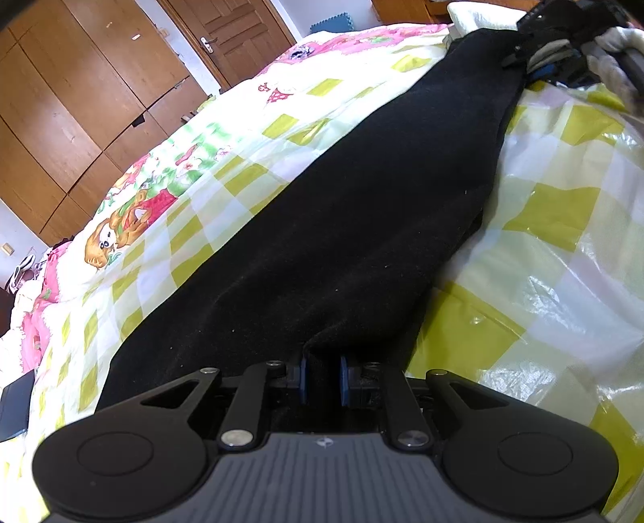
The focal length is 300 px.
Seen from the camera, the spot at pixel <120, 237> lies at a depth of 0.557m.
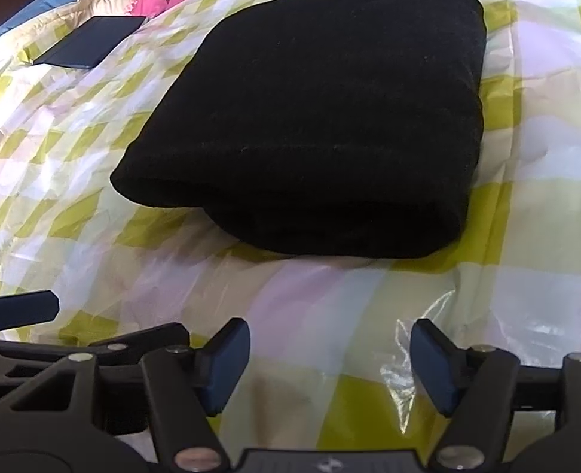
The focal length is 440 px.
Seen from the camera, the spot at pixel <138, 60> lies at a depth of 0.604m.
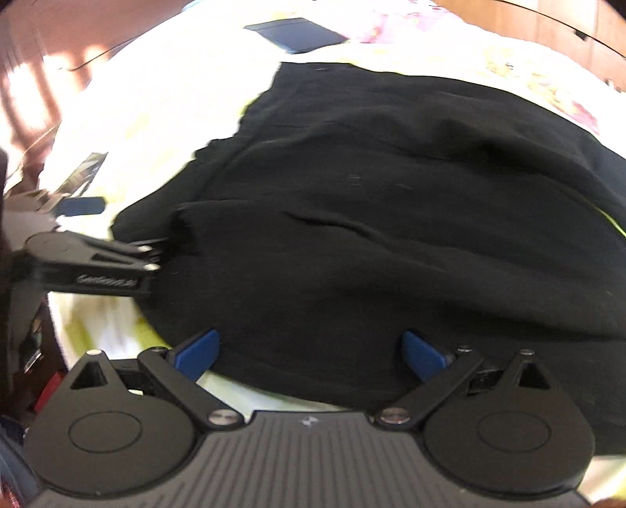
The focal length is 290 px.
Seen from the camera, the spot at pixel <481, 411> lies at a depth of 0.052m.
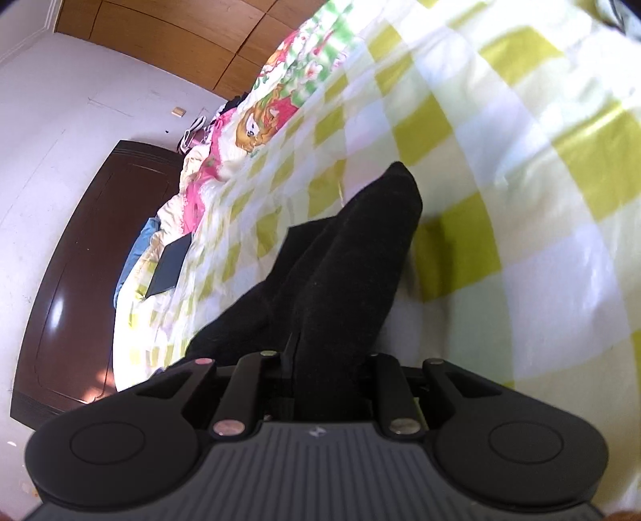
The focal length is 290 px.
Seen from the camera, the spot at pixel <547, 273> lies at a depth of 0.109m.
